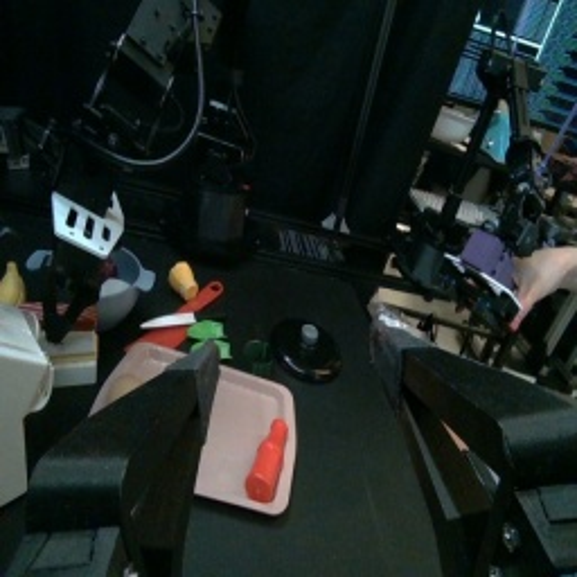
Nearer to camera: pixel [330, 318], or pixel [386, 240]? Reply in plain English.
Looks like pixel [330, 318].
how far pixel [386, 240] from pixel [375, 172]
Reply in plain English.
Straight line: 136 mm.
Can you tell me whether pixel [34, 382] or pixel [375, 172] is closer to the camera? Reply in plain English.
The nearer one is pixel [34, 382].
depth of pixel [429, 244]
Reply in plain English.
743 mm, roughly.
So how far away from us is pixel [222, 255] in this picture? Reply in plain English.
Depth: 641 mm.
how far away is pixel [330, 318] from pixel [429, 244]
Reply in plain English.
That's roughly 274 mm.
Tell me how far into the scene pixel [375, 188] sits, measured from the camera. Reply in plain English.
About 832 mm from the camera.
